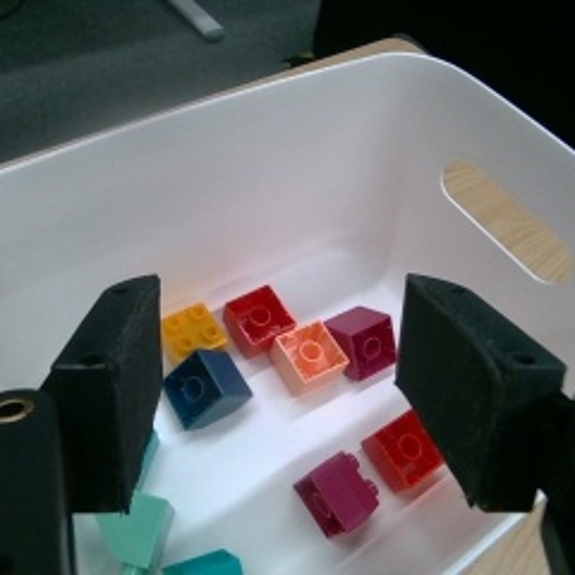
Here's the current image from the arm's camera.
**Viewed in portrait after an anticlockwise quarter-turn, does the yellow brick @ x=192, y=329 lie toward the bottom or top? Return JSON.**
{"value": "bottom"}

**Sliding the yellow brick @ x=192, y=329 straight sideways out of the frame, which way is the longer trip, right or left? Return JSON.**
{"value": "right"}

